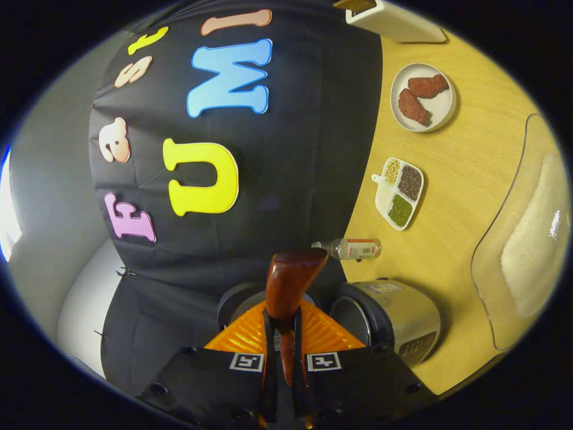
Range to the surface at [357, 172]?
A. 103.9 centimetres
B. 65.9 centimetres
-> B
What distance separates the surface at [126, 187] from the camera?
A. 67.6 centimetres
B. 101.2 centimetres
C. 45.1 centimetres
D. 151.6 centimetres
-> A
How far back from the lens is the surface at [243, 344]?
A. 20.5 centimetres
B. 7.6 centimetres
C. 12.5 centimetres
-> B
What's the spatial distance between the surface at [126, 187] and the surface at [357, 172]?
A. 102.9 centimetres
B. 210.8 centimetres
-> A
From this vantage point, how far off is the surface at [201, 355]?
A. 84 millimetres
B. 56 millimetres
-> B
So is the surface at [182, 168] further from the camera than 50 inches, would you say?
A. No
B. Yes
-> A
